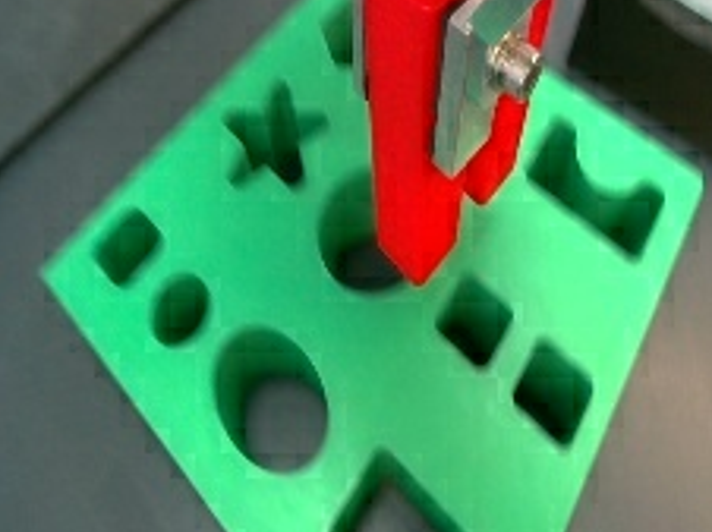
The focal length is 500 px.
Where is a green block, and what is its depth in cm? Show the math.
Pixel: (486, 391)
Edge pixels: (112, 201), (609, 424)
Span in the image = √((609 - 112)² + (424 - 201)²) = 545 px
True span ≈ 24.2 cm
Depth = focal length · true span / span in the image = 500 · 24.2 / 545 = 22.2 cm
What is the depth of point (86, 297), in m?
0.224
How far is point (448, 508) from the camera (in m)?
0.186
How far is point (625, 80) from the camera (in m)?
0.321
